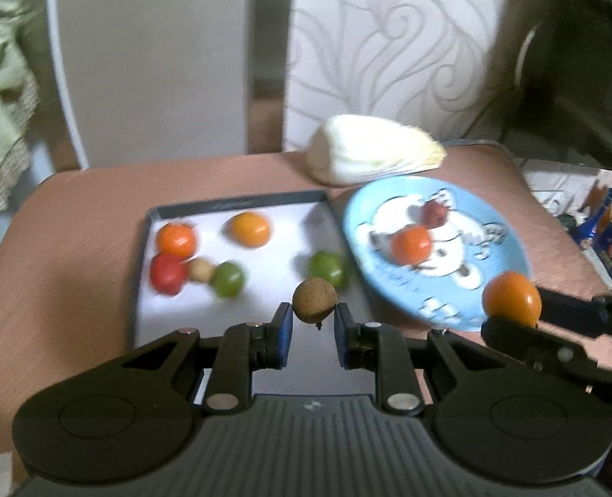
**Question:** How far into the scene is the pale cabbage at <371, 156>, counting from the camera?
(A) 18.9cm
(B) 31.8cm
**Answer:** B

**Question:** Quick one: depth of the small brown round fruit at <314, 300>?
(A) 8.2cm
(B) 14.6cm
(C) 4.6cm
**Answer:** B

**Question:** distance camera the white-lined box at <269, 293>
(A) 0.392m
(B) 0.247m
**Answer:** B

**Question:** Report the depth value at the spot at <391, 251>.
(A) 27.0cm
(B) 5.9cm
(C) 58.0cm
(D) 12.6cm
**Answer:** A

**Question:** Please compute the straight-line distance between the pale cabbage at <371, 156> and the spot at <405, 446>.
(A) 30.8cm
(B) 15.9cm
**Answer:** A

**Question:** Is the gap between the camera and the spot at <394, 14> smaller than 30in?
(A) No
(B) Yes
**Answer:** B

